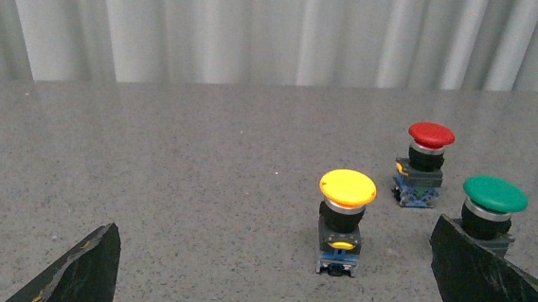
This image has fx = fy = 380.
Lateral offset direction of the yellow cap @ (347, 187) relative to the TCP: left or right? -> right
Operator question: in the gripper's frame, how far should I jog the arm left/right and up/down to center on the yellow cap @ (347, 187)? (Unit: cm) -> right 7.0, down 8.3
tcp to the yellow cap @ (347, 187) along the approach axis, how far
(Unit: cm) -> 13.8
